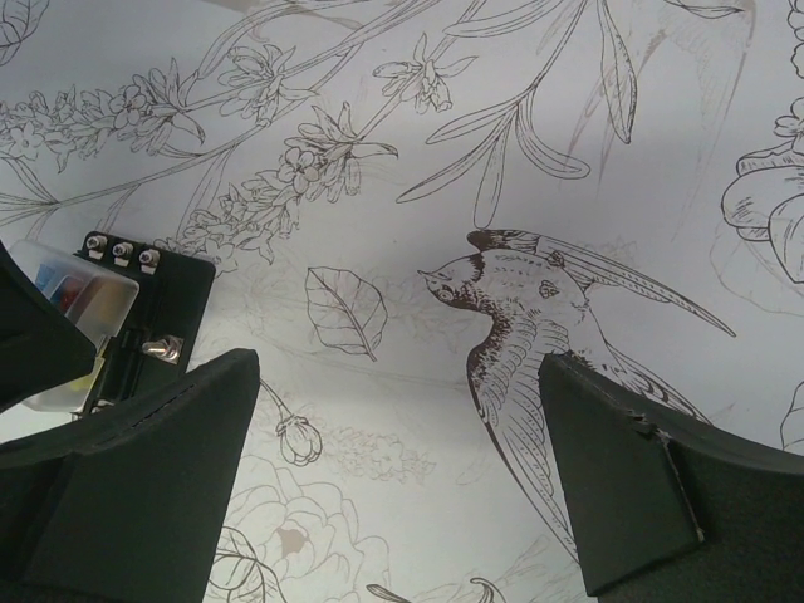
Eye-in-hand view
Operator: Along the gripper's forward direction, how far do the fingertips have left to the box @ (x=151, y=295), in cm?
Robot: 6.7
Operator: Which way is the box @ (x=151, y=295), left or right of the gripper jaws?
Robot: left
